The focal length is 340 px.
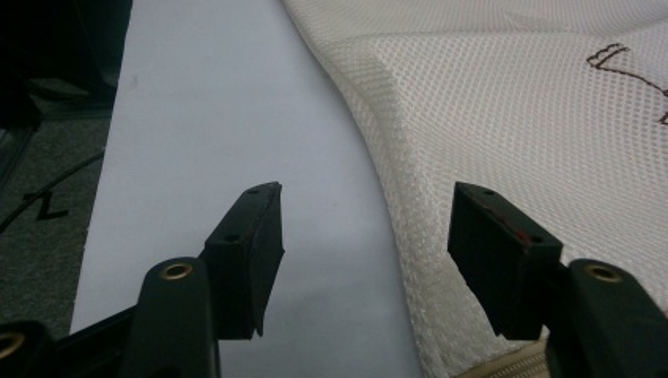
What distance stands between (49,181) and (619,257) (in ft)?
3.740

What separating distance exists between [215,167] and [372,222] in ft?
0.248

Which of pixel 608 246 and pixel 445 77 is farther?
pixel 445 77

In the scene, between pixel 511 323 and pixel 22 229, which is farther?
pixel 22 229

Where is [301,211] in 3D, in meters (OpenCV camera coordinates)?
(-0.014, 0.009, 0.144)

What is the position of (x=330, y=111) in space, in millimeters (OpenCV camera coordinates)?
(-2, -43, 188)

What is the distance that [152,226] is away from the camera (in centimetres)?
13.5

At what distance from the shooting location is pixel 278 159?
16.2cm

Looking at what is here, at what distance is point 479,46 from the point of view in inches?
8.43

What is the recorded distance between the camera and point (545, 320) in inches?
2.76

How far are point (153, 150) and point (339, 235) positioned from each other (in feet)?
0.319

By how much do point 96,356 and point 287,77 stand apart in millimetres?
175

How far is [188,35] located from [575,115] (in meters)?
0.248

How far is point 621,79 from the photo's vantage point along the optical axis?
0.701 ft

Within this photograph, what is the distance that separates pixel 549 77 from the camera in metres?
0.210

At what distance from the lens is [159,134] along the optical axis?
0.167 m

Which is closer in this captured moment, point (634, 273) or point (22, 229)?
point (634, 273)

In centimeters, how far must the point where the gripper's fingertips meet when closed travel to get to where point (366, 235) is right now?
2.8

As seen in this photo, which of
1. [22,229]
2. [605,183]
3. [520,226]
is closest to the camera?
[520,226]

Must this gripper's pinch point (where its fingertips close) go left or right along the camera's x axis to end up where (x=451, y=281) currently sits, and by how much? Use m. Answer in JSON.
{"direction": "right", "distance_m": 0.028}

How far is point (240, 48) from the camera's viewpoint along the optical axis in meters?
0.224

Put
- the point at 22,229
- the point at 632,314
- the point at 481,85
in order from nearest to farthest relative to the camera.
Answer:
the point at 632,314
the point at 481,85
the point at 22,229

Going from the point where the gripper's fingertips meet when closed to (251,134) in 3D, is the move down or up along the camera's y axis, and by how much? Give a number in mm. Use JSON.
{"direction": "up", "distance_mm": 35}

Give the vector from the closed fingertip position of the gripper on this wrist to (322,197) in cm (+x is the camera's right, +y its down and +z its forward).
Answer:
(-1.5, -0.4, 3.6)

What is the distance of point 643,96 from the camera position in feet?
0.671

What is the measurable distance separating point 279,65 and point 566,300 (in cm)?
19.5

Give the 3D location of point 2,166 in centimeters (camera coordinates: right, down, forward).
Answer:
(-84.2, -5.9, 86.2)
